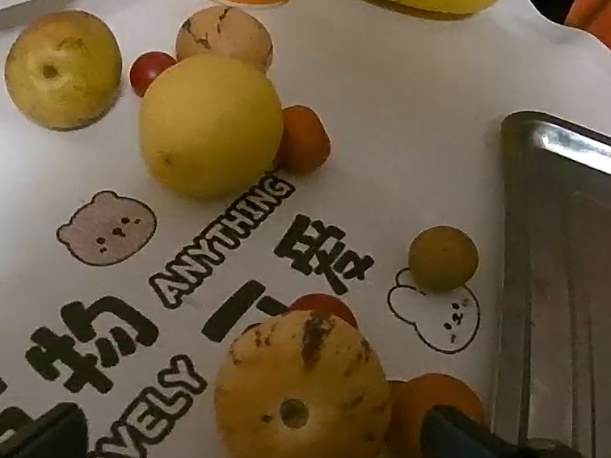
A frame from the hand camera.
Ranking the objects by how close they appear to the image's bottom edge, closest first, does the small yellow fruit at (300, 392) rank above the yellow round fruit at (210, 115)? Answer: yes
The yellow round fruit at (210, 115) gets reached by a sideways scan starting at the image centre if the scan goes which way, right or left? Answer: left
